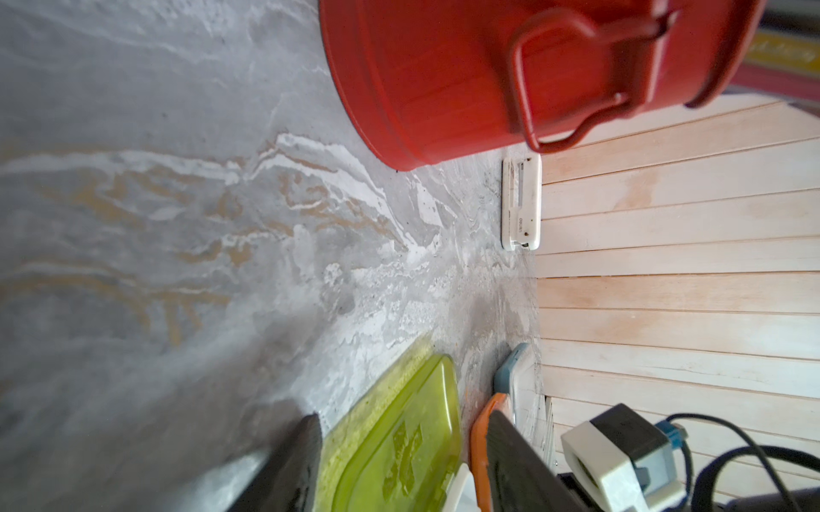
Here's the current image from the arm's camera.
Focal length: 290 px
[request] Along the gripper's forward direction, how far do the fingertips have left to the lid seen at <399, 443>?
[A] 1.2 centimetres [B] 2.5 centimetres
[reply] B
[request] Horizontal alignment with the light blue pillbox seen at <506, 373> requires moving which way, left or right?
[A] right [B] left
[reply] A
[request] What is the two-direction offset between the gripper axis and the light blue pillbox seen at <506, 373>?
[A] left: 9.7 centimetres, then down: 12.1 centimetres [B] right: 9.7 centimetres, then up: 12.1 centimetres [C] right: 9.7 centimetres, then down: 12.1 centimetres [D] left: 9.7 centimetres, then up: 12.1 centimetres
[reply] C
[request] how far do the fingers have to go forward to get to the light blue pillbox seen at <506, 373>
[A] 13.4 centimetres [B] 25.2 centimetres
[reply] A
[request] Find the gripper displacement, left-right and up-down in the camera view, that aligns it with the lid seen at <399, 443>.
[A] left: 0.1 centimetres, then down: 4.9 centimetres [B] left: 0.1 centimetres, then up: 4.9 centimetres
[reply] A
